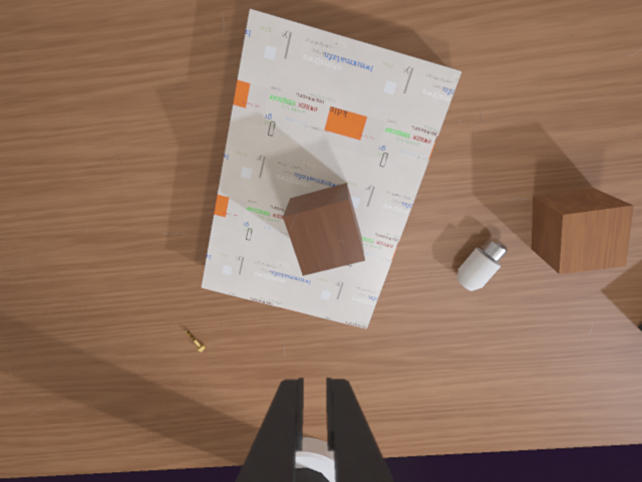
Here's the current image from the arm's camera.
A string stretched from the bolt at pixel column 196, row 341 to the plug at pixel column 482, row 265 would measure 250 millimetres.
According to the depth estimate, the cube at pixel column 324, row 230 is 252 millimetres from the camera.
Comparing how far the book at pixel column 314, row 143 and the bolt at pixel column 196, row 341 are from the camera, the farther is the bolt.
